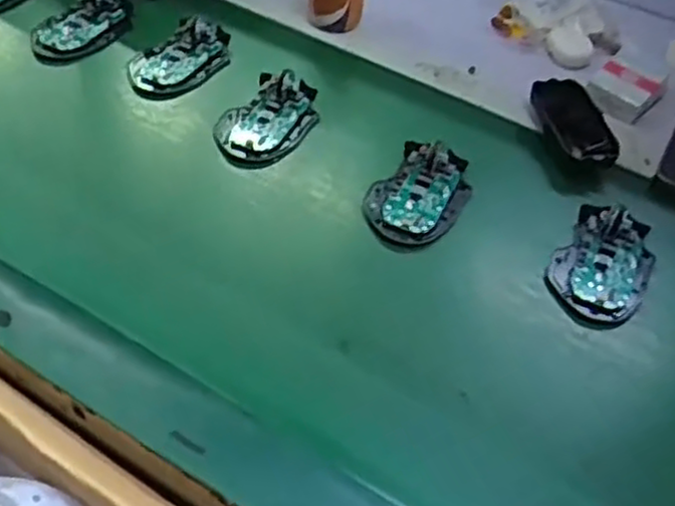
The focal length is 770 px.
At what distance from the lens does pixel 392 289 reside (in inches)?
23.10

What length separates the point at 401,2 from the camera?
0.986 metres

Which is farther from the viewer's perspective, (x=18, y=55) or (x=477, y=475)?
(x=18, y=55)

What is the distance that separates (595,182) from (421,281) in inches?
7.65

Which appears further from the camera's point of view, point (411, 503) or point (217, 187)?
point (217, 187)

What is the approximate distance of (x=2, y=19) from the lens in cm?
79.0

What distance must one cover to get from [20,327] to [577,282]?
0.409 metres

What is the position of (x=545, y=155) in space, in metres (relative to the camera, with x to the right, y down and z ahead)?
(0.191, -0.090, 0.702)

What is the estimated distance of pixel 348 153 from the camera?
67.2 cm

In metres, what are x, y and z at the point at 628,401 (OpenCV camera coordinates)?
(0.215, 0.110, 0.567)

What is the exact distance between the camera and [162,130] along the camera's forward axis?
0.690m

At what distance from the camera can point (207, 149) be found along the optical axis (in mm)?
675

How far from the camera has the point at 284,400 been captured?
1.636 ft

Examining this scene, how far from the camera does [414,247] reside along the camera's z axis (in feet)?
2.024

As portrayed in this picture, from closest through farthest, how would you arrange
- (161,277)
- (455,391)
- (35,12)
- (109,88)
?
(455,391)
(161,277)
(109,88)
(35,12)

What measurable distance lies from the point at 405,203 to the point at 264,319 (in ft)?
0.528

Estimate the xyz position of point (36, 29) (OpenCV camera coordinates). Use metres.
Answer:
(-0.304, -0.226, 0.772)

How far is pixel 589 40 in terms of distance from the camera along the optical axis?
82.1 cm

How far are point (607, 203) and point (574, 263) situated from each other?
76 millimetres

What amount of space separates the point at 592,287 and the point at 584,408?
91mm

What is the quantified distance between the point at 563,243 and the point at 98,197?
38.6 cm

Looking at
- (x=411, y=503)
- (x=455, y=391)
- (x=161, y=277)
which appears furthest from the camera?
(x=161, y=277)

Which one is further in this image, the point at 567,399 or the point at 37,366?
the point at 567,399
